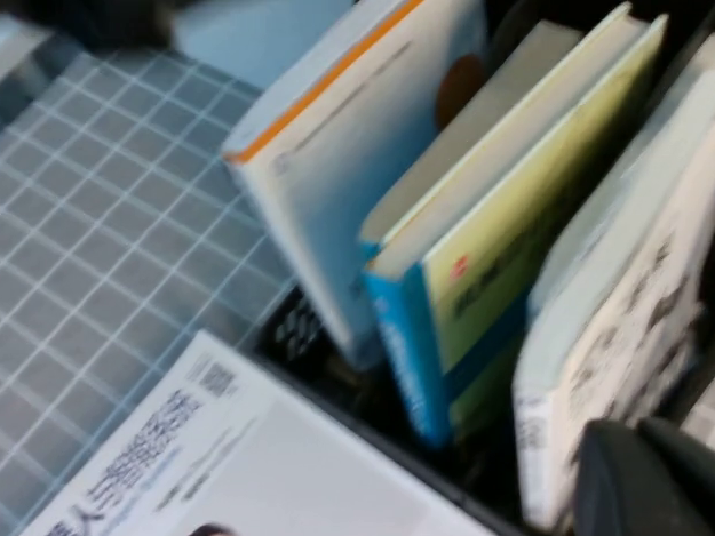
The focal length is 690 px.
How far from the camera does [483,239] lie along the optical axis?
12.70 inches

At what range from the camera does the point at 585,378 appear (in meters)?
0.296

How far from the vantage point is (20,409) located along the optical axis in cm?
56.3

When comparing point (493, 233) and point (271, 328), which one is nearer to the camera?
point (493, 233)

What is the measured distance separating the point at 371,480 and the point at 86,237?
1.159 feet

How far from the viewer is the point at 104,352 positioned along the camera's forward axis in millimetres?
581

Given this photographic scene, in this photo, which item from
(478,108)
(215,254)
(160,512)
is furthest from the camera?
(215,254)

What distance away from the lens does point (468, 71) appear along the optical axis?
0.404m

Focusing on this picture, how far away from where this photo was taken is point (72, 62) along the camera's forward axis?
747 mm

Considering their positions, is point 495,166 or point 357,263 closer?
point 495,166

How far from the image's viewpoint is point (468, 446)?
0.459 meters

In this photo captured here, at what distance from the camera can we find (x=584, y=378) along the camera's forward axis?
293mm

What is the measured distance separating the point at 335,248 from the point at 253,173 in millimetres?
92

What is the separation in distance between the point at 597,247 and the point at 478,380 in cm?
16.5

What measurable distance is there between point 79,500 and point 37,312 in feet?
0.633

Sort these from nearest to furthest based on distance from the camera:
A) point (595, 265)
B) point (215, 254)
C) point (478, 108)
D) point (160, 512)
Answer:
point (595, 265) → point (478, 108) → point (160, 512) → point (215, 254)

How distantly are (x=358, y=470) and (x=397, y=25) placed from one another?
0.945 feet

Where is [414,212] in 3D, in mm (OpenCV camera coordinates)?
(26, -25, 312)

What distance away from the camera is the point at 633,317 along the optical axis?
0.323m

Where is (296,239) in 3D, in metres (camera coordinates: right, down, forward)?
(-0.032, -0.015, 0.369)

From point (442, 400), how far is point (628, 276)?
156mm

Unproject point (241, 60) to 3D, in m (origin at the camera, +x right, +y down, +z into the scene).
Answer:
(-0.120, -0.217, 0.732)

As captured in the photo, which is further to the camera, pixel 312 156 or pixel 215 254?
pixel 215 254
